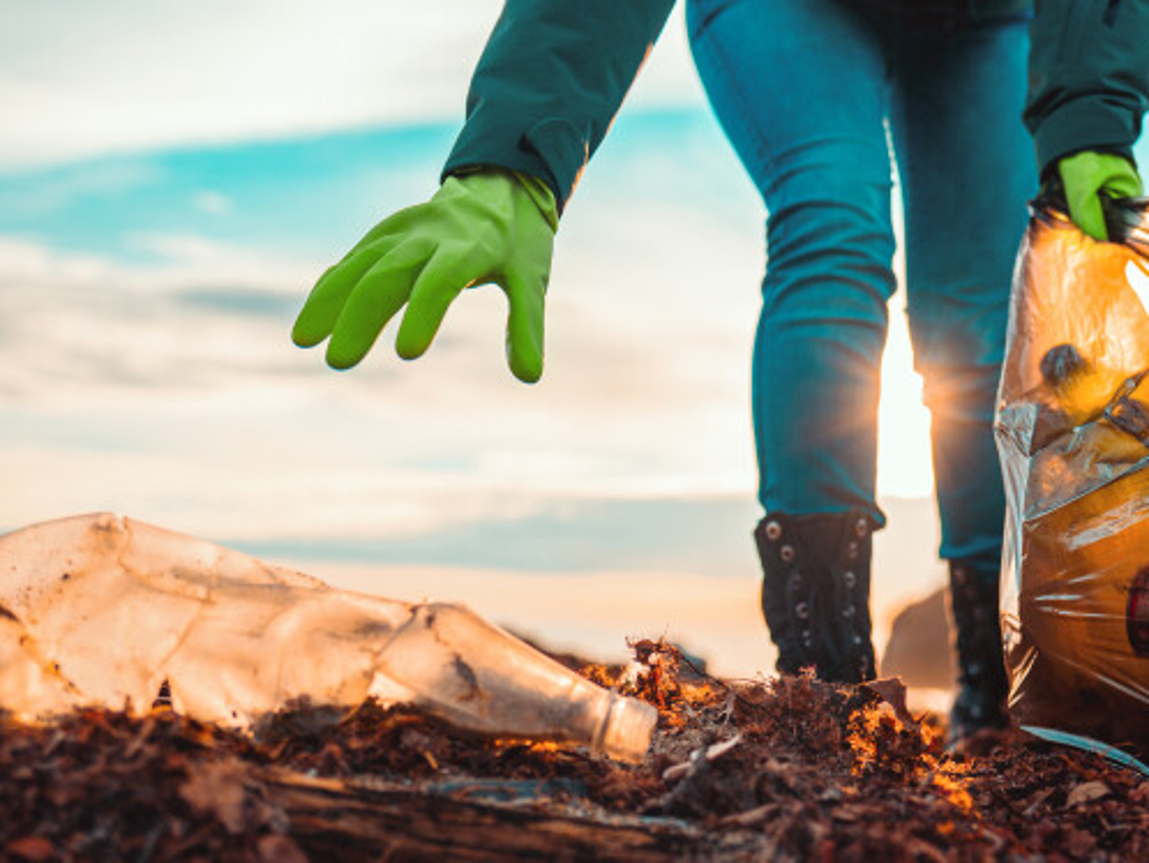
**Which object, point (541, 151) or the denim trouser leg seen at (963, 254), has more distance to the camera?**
Between point (541, 151) and the denim trouser leg seen at (963, 254), the one lying at greater depth is the denim trouser leg seen at (963, 254).

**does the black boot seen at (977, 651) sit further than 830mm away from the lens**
Yep

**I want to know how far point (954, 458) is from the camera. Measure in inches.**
In this image, the depth of point (954, 458) is roughly 61.8in.

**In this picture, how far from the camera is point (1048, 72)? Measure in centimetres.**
Measured from the camera, point (1048, 72) is 136.7cm away.

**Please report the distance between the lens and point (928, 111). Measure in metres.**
Relative to the camera, point (928, 111) sits at a depth of 1.564m.

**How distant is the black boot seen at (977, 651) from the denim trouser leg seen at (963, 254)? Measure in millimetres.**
The vector from the denim trouser leg seen at (963, 254) to the black boot seen at (977, 651) has a length of 452mm.

